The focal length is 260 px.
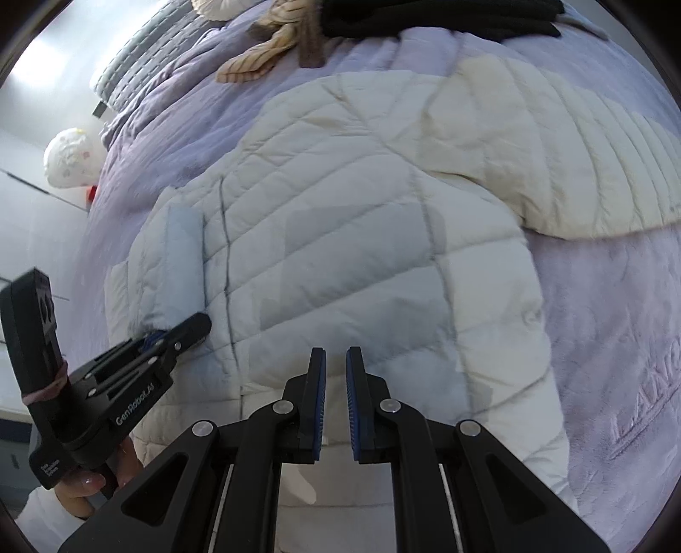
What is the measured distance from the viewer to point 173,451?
0.170 feet

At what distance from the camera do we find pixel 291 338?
0.490 ft

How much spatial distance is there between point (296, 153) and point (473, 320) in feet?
0.566

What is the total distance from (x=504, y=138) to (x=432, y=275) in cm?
9.6

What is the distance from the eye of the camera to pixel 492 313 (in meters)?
0.104

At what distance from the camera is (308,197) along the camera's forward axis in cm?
17.1

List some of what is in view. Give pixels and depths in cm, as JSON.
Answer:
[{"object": "cream jacket", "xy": [340, 263], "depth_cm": 14.7}]

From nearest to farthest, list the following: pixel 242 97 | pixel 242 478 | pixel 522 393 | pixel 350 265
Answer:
pixel 242 478 < pixel 522 393 < pixel 350 265 < pixel 242 97

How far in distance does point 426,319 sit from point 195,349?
0.566 ft

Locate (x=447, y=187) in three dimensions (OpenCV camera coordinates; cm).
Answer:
(6.1, -5.5, 12.8)

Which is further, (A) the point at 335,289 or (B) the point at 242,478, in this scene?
(A) the point at 335,289

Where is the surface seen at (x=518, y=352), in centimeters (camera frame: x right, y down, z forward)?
(8.4, 3.0, 9.7)

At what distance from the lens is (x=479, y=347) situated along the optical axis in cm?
10.3

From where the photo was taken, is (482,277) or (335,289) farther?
(335,289)

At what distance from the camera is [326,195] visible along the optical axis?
6.45 inches

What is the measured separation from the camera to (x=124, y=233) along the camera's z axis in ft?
1.334

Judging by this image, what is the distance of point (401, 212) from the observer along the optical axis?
13.9cm

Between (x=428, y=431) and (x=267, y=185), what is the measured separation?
0.196 metres
